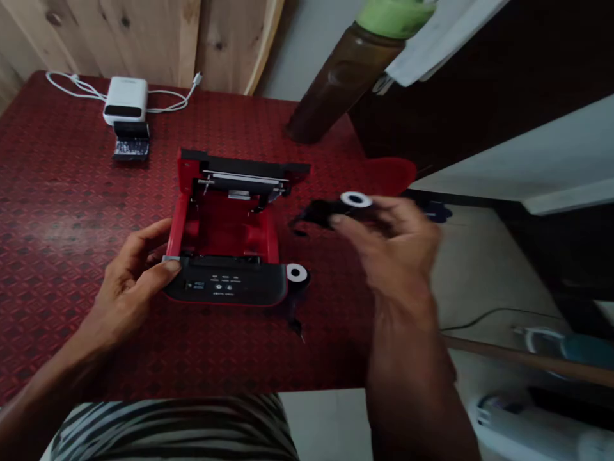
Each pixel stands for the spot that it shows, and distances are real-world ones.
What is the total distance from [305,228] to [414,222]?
5.97 inches

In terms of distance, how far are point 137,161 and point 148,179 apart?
5.4 cm

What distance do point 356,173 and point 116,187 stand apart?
47.7 cm

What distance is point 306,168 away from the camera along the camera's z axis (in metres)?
0.20

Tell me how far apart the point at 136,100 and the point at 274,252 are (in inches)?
16.98

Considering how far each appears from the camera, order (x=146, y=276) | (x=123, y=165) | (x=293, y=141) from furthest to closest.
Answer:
1. (x=293, y=141)
2. (x=123, y=165)
3. (x=146, y=276)

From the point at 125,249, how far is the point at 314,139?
0.47 meters

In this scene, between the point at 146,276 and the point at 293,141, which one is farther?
the point at 293,141

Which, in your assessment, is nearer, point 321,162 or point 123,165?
point 123,165

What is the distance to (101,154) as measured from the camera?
0.24 metres

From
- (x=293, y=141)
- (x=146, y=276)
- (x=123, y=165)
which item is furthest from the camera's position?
(x=293, y=141)

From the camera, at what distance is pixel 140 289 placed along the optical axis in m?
0.12

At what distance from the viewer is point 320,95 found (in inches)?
15.32

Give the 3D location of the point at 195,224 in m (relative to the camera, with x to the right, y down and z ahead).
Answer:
(-0.119, -0.009, 0.210)

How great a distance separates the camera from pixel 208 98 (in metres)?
0.41

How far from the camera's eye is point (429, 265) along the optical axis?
268 mm

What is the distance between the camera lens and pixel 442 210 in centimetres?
203.5

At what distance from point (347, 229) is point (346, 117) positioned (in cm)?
50.7

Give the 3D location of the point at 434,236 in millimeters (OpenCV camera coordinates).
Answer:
(109, 7, 270)

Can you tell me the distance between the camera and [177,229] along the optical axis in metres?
0.18

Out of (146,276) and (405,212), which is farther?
(405,212)

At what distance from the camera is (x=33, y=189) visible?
0.17 m

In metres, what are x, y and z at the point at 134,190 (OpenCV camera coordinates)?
(-0.256, -0.085, 0.250)
